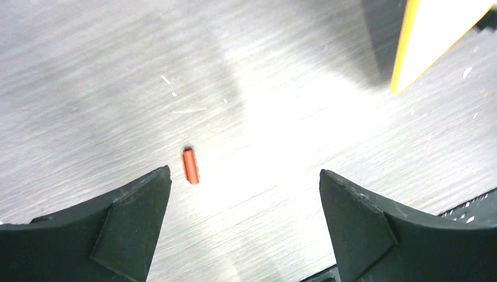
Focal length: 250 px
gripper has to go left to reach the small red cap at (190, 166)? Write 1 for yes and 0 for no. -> 1
